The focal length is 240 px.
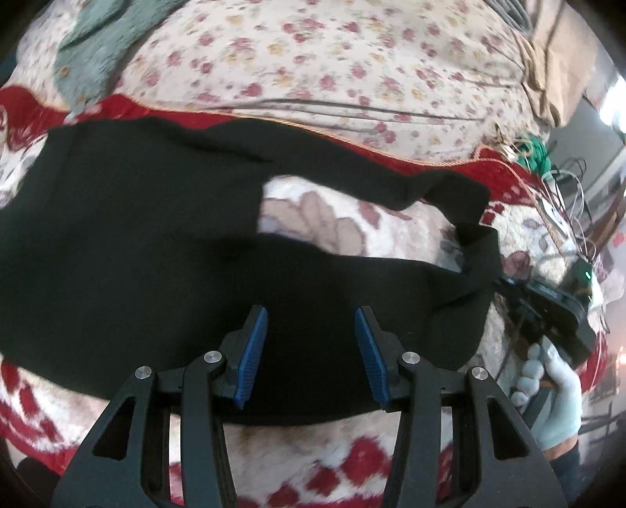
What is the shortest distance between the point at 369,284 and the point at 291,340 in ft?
0.24

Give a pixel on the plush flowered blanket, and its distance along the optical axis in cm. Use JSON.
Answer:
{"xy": [411, 235], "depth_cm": 24.4}

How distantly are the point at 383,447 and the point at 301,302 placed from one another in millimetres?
117

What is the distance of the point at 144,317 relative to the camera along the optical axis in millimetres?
117

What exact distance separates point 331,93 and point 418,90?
175 mm

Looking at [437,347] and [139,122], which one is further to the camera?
[139,122]

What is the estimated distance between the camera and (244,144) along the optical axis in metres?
0.21

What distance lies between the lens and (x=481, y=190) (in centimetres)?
28.4

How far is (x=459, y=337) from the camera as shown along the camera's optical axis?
0.18 meters

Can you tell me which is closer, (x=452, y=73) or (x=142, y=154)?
(x=142, y=154)

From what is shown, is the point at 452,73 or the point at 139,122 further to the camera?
the point at 452,73

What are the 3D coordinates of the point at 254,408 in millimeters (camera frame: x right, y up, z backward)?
(-31, -85, -112)

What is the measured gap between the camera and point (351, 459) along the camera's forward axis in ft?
0.36

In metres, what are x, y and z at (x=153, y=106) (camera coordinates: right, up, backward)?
(-0.261, 0.249, -0.281)

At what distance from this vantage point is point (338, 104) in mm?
333

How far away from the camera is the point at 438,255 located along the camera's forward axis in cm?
24.9

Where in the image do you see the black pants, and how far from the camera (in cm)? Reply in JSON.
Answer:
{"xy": [137, 254], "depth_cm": 13.3}

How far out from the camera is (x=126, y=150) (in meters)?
0.17

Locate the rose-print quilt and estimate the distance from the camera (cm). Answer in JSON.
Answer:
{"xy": [333, 59], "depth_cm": 29.7}

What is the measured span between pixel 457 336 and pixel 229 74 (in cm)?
45.0
